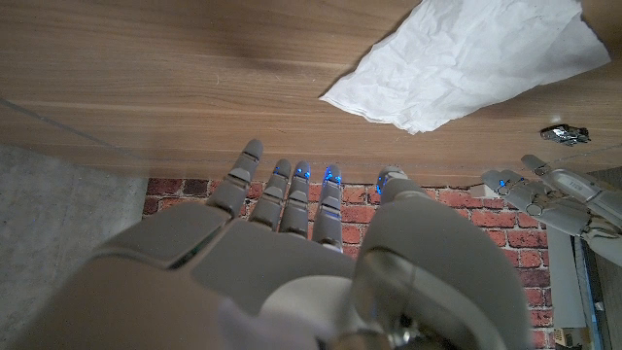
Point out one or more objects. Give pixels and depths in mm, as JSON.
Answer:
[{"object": "tissue", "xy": [467, 58], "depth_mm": 204}]

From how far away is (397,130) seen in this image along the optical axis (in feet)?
1.195

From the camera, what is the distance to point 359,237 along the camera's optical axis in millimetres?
801

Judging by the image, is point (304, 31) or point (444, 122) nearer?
point (304, 31)

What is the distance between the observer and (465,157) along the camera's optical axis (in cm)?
51.0

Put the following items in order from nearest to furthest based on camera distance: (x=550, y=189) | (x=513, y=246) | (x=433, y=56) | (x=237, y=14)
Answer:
(x=237, y=14) → (x=433, y=56) → (x=550, y=189) → (x=513, y=246)

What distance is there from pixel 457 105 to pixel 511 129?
0.159 meters

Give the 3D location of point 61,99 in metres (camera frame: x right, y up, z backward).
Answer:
(-0.331, 0.100, -0.283)

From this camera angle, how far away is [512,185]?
0.252m

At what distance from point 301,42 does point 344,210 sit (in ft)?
2.197

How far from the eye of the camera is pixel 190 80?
0.797 feet

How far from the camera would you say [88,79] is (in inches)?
9.58

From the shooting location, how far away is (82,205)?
622 millimetres

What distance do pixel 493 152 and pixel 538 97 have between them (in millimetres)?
231

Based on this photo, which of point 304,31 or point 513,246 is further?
point 513,246

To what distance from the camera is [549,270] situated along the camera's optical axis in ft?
2.810

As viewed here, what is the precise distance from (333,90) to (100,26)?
212 mm

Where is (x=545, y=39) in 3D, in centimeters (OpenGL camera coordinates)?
(19.6, 11.2, -18.3)
